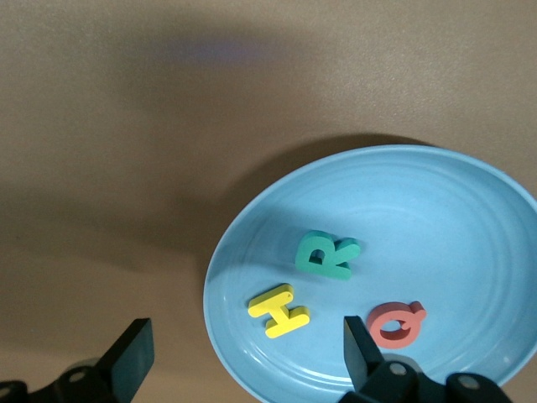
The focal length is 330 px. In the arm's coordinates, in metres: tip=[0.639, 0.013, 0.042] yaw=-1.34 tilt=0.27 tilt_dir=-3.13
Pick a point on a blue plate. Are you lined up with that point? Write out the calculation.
Blue plate: pixel (442, 226)
Where the gripper would land: (255, 277)
Offset right in the picture ≈ 0.109 m
Offset up in the picture ≈ 0.034 m
Picture right, in the arm's axes = (cos(yaw), sin(yaw)) = (cos(-1.34), sin(-1.34)) = (0.229, -0.973)
Picture up, in the arm's axes = (-sin(yaw), cos(yaw)) = (0.973, 0.229)
Move = offset right × picture right + offset up × picture up = 0.109 × (0.229, -0.973) + 0.034 × (0.973, 0.229) = (0.058, -0.098) m
Target = tip + move = (0.639, 0.013) + (0.058, -0.098) = (0.697, -0.085) m
Length of the move = √(0.058² + (-0.098)²) = 0.114 m
Lined up (within 0.02 m)? 0.114 ≥ 0.02, so no
